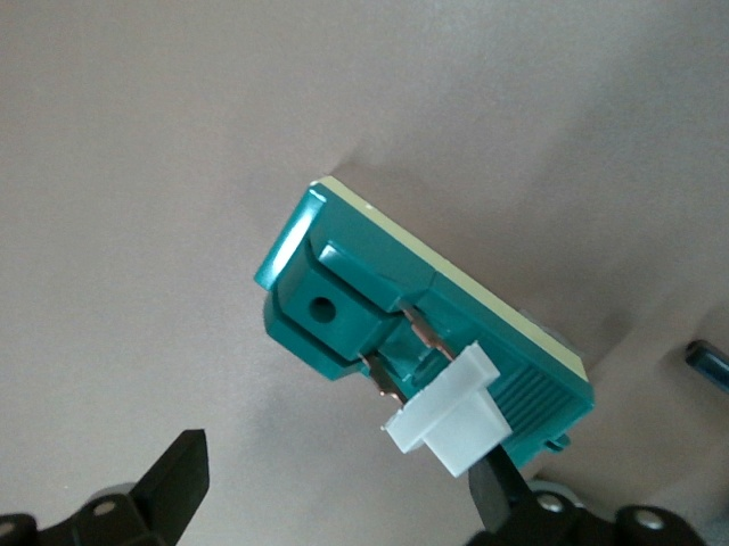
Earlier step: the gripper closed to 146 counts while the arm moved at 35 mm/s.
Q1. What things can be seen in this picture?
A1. Teal plastic device, white plastic piece, metal contacts, black gripper fingers, dark glossy object

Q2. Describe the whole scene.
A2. A teal plastic device with a pale yellow edge sits on a plain grey surface, with a white plastic piece attached by metal contacts. Black gripper fingers reach in from the bottom of the view. Part of a dark, glossy object shows at the right edge.

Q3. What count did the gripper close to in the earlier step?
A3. The gripper closed to 146 counts.

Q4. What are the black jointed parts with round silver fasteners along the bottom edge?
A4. The gripper's fingers

Q5. How much should the hand move in the plane at right angles to the fingers to point right at the white lever @ (449,419)? Roughly is fine.
A5. Right by 35 mm; up by 21 mm

